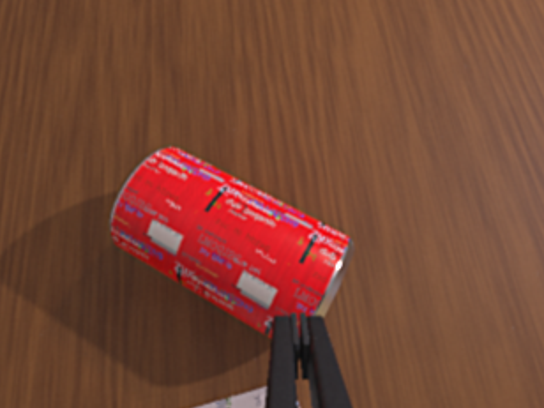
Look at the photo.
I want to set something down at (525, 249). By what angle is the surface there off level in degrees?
0

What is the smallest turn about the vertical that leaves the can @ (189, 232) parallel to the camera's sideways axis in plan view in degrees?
29

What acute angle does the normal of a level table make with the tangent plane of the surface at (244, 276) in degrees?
64

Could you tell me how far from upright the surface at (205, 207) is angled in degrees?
80

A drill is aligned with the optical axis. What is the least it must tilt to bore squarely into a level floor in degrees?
17

